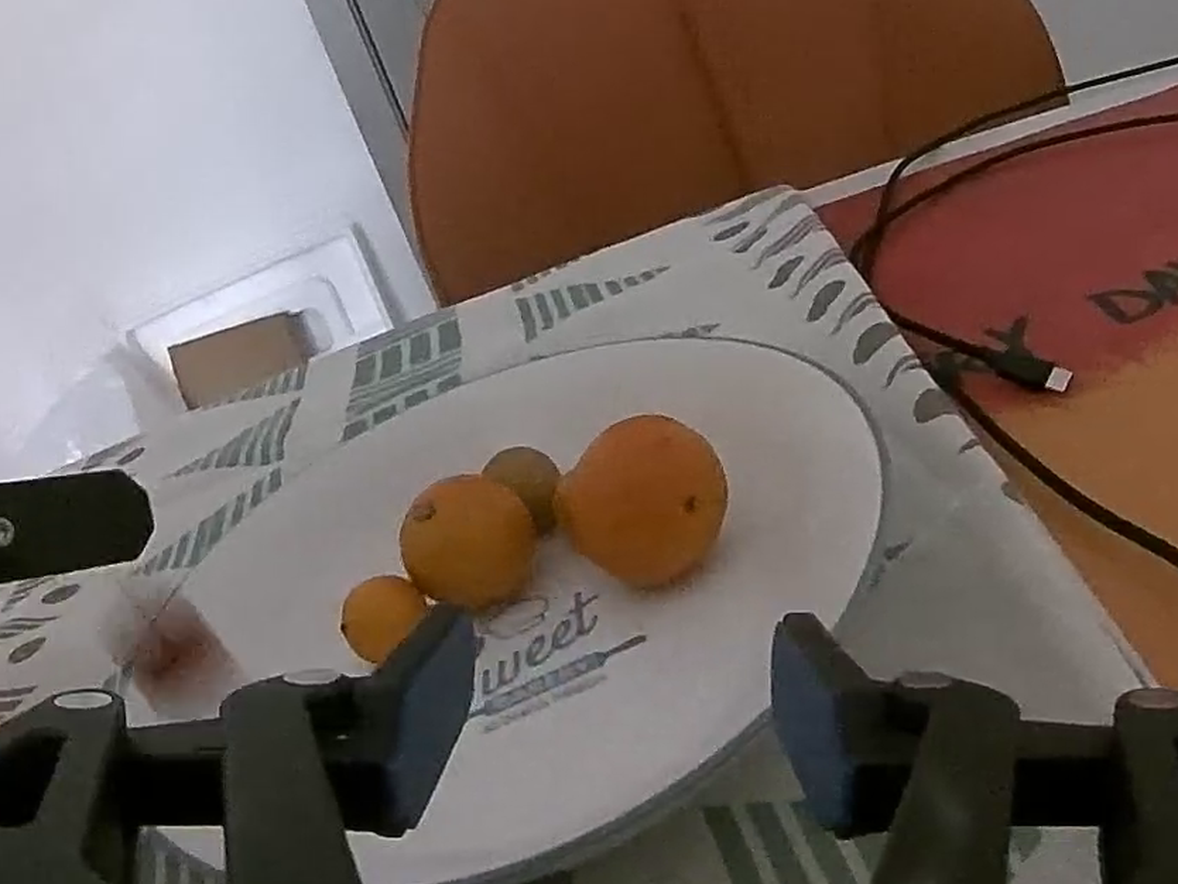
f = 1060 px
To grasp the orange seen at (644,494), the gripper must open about 4.0 centimetres.
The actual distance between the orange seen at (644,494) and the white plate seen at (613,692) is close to 4.9 centimetres.
